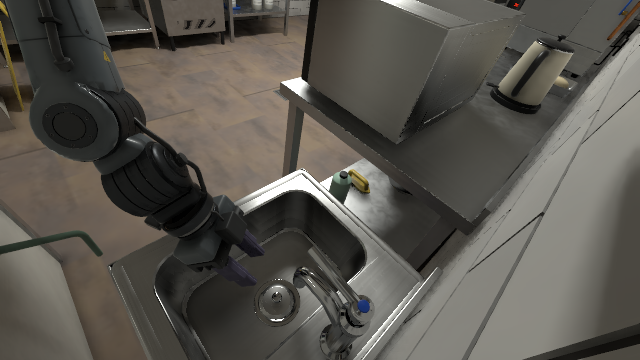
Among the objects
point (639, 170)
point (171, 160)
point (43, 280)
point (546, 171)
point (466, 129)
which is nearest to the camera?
point (639, 170)

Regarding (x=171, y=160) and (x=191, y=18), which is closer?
(x=171, y=160)

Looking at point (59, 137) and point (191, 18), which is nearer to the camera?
point (59, 137)

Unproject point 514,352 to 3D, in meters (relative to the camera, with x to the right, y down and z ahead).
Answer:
(0.066, 0.059, 0.091)

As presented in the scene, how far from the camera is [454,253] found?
0.565 m

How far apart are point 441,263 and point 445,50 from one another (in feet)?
1.591

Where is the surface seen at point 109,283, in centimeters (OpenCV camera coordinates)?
(-93.2, 45.8, 118.8)

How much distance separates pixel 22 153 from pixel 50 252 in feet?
2.922

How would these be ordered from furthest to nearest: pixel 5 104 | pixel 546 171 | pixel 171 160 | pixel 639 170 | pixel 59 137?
1. pixel 5 104
2. pixel 546 171
3. pixel 171 160
4. pixel 59 137
5. pixel 639 170

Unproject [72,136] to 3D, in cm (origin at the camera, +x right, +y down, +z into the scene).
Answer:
(-22.7, -4.0, 24.6)

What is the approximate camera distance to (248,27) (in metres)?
3.641

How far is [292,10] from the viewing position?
166.95 inches

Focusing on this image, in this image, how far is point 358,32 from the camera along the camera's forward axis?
0.638 metres

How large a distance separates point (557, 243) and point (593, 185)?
5.1 cm

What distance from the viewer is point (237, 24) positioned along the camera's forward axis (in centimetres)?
365.1

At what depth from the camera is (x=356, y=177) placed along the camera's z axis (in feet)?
4.703

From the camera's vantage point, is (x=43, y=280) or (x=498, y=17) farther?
(x=43, y=280)

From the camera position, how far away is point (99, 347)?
102.9cm

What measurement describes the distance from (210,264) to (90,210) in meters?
1.507

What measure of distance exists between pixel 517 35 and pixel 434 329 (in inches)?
73.53

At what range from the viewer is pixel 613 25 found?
48.49 inches

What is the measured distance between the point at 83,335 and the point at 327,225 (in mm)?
1147

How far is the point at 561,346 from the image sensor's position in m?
0.074
